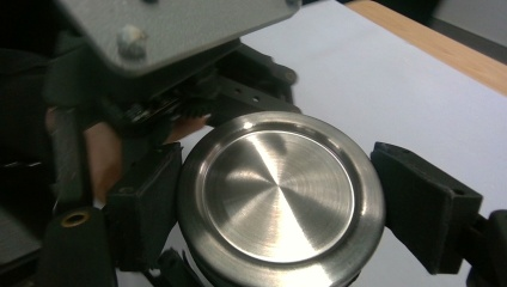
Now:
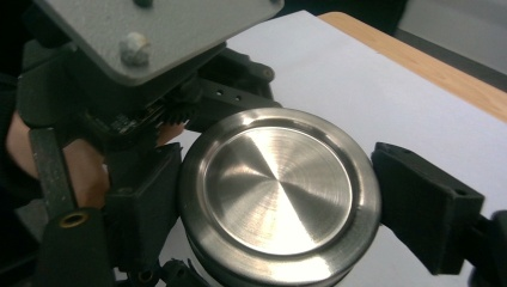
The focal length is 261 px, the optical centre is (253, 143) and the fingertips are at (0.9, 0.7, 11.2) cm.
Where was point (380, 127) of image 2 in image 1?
[410, 124]
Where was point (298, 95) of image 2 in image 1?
[322, 85]
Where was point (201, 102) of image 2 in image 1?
[218, 99]
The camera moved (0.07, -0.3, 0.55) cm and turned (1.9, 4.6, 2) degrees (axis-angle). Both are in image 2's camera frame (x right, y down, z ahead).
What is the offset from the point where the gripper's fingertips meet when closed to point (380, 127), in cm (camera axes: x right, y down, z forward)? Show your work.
In image 1: (410, 124)
Lens distortion: small
Without the rotation = (410, 124) rotated by (-1.9, -4.6, -2) degrees = (382, 128)
Shift in x = 382 - 380 = 2 px, too small to triangulate
Estimated depth: about 31.8 cm
Right of the camera: about 15.7 cm
Down from the camera: about -1.9 cm
Offset = (right, down, depth) - fingertips = (15.7, -1.9, 31.8) - (0.9, 0.7, 11.2) = (14.8, -2.6, 20.6) cm
Between the fingers? no
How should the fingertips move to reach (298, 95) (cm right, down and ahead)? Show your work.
In image 1: (322, 85)
Lens distortion: small
Without the rotation = (322, 85) rotated by (-1.9, -4.6, -2) degrees = (298, 93)
Shift in y = 93 - 95 = -2 px, too small to triangulate
Estimated depth: about 36.3 cm
Right of the camera = (x - centre x) * depth / focal length = (298 - 253) * 36.3 / 261 = 6.3 cm
Down from the camera = (y - centre y) * depth / focal length = (95 - 143) * 36.3 / 261 = -6.7 cm
Offset = (right, down, depth) - fingertips = (6.3, -6.7, 36.3) - (0.9, 0.7, 11.2) = (5.4, -7.4, 25.1) cm
Between the fingers? no
